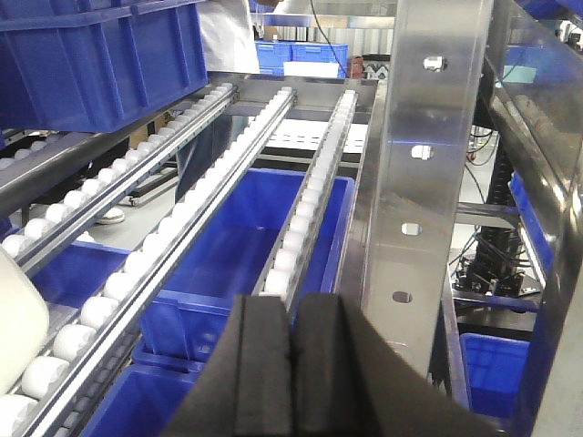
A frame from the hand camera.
how far away is point column 381, row 419 from the camera in this shot
[centimeters] Format: JSON
Answer:
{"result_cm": 6.8}
point column 82, row 129 vs point column 522, row 170, which is further away
Format: JSON
Answer:
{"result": "point column 82, row 129"}
Checking: how far is point column 469, row 128 from my camera right now (centimeters)? Format: JSON
Answer:
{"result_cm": 25.7}
How much is the distance from point column 33, row 265 to point column 82, row 129 (centimeters)? Format: JSON
Answer:
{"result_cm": 25.2}
What distance is point column 33, row 265 from the camera at (centimeters)? Format: JSON
Answer:
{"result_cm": 45.9}
how far away is point column 469, row 128 from point column 411, row 116
[centimeters] Format: JSON
Answer:
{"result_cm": 3.3}
Estimate how far from the lens point column 411, row 116 is. [centimeters] Format: JSON
Answer:
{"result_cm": 25.9}
